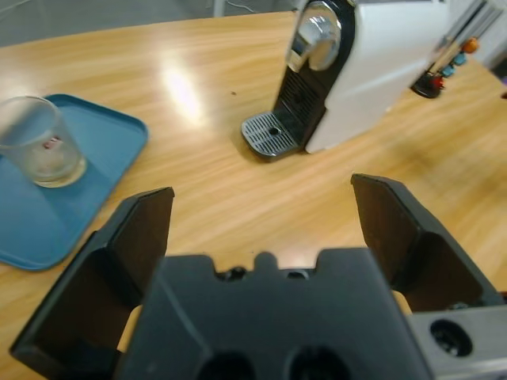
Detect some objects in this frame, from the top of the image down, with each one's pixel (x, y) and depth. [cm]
1. white coffee machine: [348, 62], 25.9 cm
2. blue tray: [40, 226], 27.2 cm

